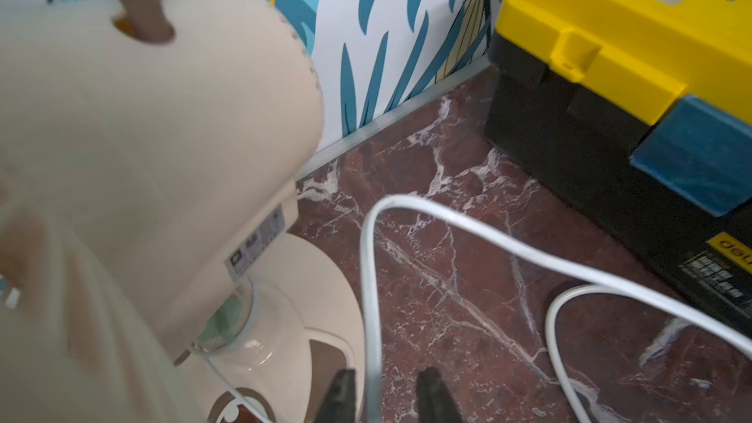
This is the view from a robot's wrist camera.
To aim the arm at the toolbox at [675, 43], jog it 179 millimeters to the right and 74 millimeters up.
Depth-wise, along the approach, the toolbox lies in front of the fingers by 158 millimeters.
